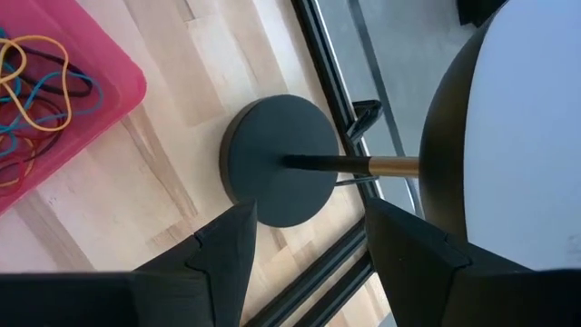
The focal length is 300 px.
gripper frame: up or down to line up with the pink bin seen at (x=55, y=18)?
Up
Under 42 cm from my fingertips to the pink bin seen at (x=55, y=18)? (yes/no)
Yes
